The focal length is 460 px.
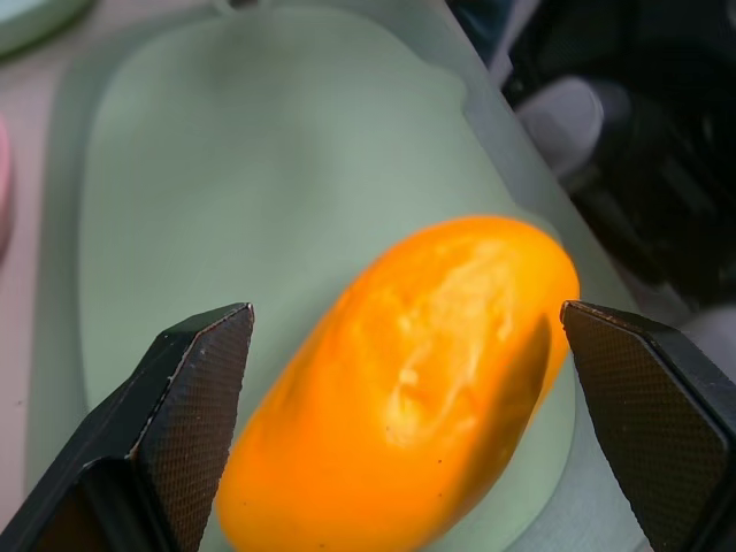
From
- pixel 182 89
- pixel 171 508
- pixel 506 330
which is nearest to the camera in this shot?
pixel 171 508

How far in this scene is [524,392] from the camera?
0.094 metres

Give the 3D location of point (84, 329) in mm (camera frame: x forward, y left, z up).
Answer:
(152, 96, -17)

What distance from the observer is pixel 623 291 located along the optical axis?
0.539 feet

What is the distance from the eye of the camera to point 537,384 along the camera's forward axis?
9.5 cm

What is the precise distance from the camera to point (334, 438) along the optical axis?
86 millimetres

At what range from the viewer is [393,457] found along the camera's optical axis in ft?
0.271

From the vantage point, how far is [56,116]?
19.9 cm

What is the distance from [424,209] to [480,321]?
0.302 ft

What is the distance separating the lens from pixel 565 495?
5.04 inches

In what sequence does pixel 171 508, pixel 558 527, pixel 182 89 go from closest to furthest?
pixel 171 508, pixel 558 527, pixel 182 89

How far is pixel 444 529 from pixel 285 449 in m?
0.036

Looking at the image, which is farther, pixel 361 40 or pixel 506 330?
pixel 361 40

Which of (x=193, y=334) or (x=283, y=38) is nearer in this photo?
(x=193, y=334)

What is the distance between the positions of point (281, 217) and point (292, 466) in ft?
0.347

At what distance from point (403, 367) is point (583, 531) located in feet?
0.271

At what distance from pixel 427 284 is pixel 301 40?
179 mm

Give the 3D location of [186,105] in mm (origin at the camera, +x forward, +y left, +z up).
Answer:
(201, 81, 78)

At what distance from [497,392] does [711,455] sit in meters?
0.039

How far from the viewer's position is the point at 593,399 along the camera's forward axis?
84 mm

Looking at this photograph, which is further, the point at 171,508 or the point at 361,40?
the point at 361,40

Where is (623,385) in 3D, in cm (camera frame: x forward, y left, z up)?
(7.6, -4.3, -1.8)

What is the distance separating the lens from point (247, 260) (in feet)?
0.539
